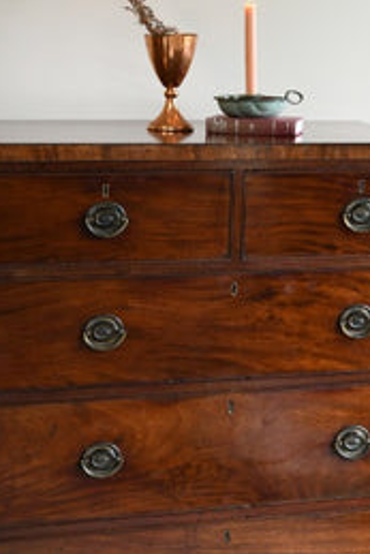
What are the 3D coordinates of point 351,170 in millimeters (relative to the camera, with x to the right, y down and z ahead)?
(308, -197, 3202)

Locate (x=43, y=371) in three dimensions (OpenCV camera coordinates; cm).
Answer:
(-25, 17, 309)

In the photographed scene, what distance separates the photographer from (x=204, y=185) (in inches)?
123

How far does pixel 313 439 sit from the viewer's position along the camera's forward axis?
3.28 meters

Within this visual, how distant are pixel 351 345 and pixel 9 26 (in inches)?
40.0

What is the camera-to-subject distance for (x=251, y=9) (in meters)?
3.36

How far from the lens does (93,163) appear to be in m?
3.03

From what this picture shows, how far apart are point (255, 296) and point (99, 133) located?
444 millimetres

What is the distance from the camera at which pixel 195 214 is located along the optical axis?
3.12 m

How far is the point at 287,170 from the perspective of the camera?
3160 millimetres

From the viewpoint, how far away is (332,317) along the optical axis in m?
3.25

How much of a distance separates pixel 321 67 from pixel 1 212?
1152mm

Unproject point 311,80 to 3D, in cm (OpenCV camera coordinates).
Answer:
(28, -44, 389)

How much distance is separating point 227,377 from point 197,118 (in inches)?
32.3

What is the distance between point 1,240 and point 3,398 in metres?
0.28

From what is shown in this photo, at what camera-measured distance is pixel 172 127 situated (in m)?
3.33

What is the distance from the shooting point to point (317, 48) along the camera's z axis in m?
3.89

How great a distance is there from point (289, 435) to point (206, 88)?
2.98 feet
